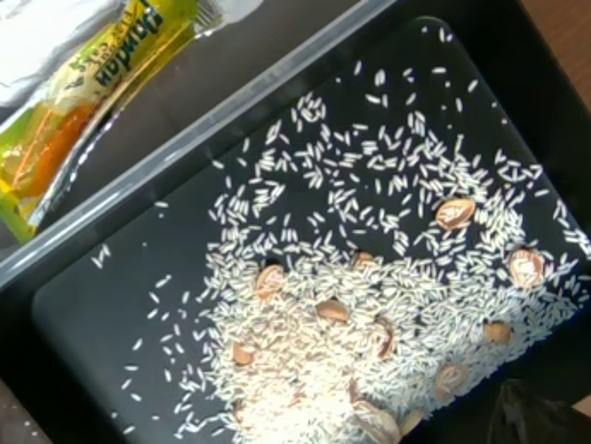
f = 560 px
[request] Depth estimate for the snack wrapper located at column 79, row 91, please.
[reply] roughly 22.9 cm
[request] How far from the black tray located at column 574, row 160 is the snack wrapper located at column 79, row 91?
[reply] roughly 22.2 cm
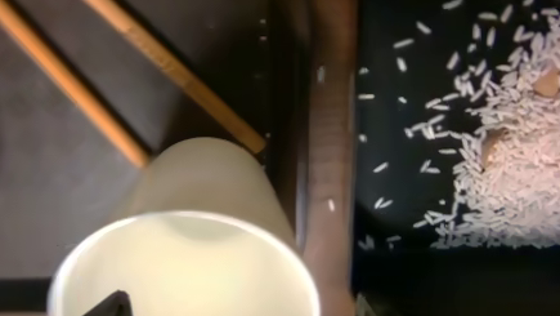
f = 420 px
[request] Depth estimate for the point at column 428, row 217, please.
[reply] roughly 20.5 cm
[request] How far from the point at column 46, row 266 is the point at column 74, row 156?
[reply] roughly 6.6 cm
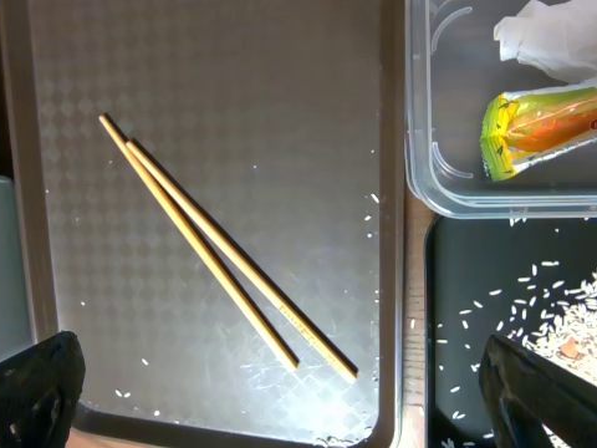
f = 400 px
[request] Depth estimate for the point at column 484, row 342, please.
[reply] roughly 26.8 cm
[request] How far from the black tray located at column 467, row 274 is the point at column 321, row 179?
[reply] roughly 11.2 cm
